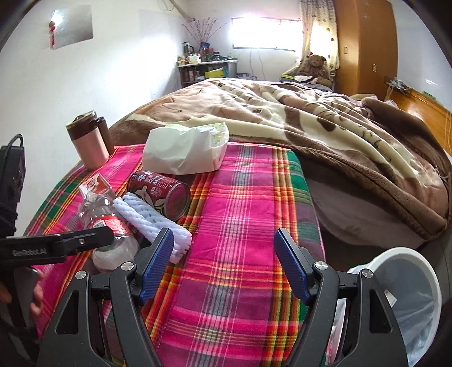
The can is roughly 4.1 centimetres across.
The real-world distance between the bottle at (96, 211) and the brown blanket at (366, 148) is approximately 66.6 centimetres.
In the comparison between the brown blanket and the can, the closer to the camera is the can.
